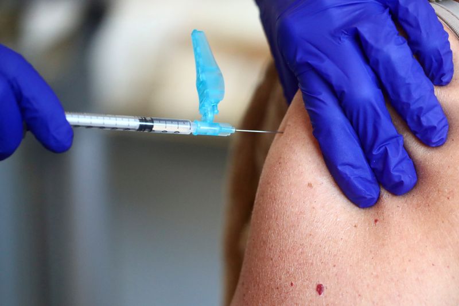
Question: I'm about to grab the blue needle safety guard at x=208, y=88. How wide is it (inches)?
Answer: 0.5 inches.

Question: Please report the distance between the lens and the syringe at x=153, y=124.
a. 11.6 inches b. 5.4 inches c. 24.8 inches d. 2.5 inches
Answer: a

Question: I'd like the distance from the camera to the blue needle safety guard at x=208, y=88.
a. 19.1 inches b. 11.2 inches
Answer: b

